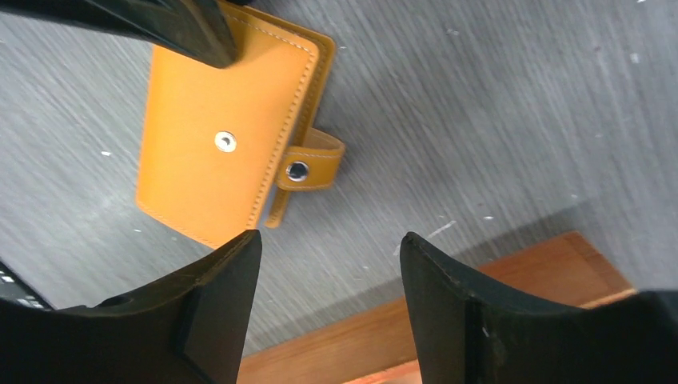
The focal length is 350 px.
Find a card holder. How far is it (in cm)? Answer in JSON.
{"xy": [236, 151], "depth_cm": 14.9}
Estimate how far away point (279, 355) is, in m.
0.227
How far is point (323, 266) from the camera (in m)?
0.207
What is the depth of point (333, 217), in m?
0.192
